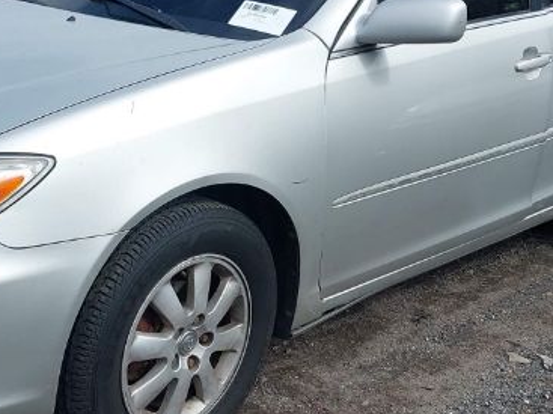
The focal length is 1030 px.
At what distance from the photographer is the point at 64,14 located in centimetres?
315

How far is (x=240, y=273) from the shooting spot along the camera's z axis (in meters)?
2.81

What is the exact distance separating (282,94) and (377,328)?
4.39 feet

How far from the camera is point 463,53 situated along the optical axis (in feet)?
11.2

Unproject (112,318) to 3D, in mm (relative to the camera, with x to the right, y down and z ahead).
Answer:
(-390, 265, 2435)

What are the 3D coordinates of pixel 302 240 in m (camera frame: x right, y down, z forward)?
(0.07, 0.09, 2.98)

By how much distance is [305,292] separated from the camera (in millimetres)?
3089

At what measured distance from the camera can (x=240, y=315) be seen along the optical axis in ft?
9.43

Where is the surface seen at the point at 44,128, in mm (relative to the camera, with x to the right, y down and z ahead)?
(-533, -180, 2332)

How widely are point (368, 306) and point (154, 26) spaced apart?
61.2 inches

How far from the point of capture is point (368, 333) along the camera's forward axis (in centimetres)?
384

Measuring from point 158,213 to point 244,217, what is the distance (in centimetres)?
31

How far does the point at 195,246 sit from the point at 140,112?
0.37 meters

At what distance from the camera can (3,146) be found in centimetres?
227

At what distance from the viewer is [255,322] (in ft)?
9.60

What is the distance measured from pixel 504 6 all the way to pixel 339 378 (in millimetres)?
1407

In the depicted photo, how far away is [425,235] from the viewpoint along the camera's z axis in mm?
3496
